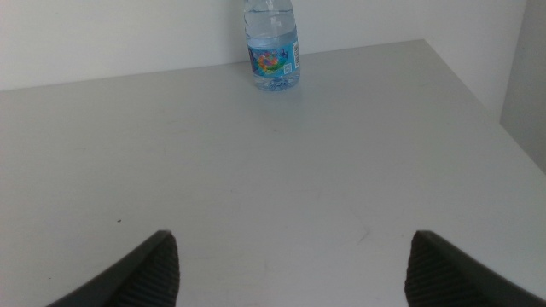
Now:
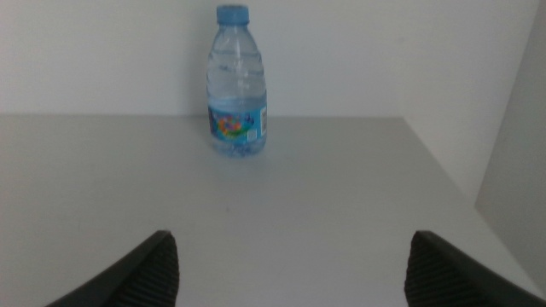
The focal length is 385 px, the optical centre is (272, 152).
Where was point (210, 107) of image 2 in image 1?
[250, 48]
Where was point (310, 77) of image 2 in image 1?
[335, 12]
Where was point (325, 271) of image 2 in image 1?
[357, 159]
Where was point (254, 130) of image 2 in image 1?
[289, 64]
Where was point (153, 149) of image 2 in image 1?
[207, 91]
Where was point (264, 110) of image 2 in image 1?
[296, 44]
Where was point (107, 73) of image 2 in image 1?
[159, 34]
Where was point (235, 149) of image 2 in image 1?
[275, 84]
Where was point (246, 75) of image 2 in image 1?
[277, 13]
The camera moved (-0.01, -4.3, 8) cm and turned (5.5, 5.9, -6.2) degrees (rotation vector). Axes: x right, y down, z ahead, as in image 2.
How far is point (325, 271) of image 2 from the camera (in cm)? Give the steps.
Match in image 1: (357, 159)
Lens distortion: small
Corrected for the turn = (357, 159) rotated by (-5.5, -5.9, 6.2) degrees = (313, 203)
Disparity in y = 203 - 271 = -68 px
Pixels from centre = 203 - 152 = 51 px
Depth = (focal length * move down - pixels from centre * move ahead) / disparity = (385 * (-4.3) - 51 * 8) / (-68) = (-1655.5 - 408) / (-68) = -2063.5 / (-68) = 30.3 cm
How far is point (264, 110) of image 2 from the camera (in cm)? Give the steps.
Match in image 1: (296, 44)
Lens distortion: small
Corrected for the turn = (296, 44) rotated by (-5.5, -5.9, 6.2) degrees = (266, 84)
Disparity in y = 84 - 110 = -26 px
Pixels from centre = 84 - 152 = -68 px
Depth = (focal length * move down - pixels from centre * move ahead) / disparity = (385 * (-4.3) - (-68) * 8) / (-26) = (-1655.5 - (-544)) / (-26) = -1111.5 / (-26) = 42.8 cm
